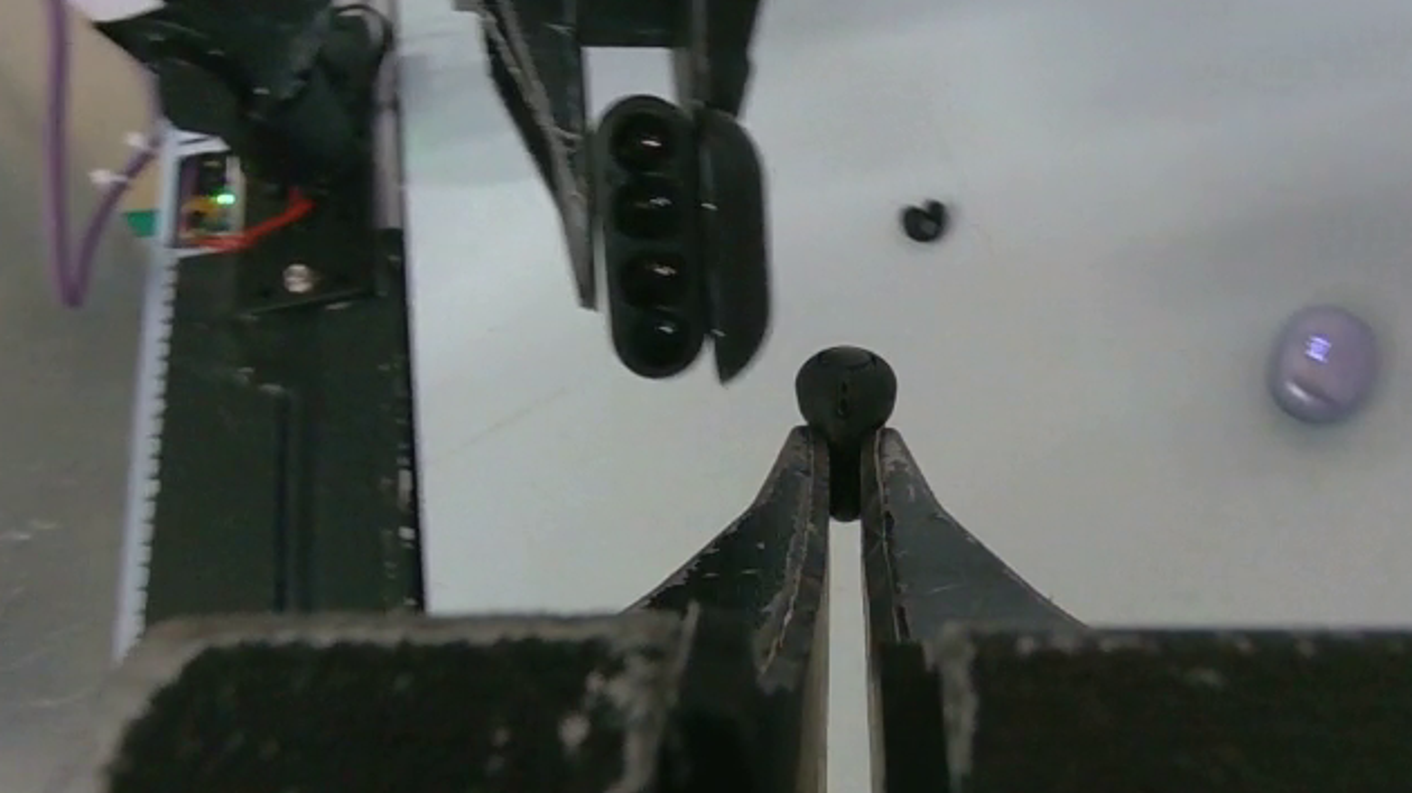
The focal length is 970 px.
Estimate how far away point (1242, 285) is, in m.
0.525
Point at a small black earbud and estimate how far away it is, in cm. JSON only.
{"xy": [846, 390], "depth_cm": 14.4}
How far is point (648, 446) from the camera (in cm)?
47.7
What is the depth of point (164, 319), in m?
0.499
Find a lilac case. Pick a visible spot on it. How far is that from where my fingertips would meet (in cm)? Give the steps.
Where the fingertips would meet: at (849, 448), depth ≈ 14.9 cm
Lilac case: at (1323, 364), depth ≈ 47.7 cm
Forward = object depth − fingertip depth = 47.7 − 14.9 = 32.8 cm
Right of the fingertips ≈ 23.4 cm
Down from the fingertips ≈ -0.4 cm
Straight-line distance = √(forward² + right² + down²) = √(32.8² + 23.4² + (-0.4)²) = 40.3 cm
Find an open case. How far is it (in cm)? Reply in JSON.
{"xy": [669, 234], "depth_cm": 22.4}
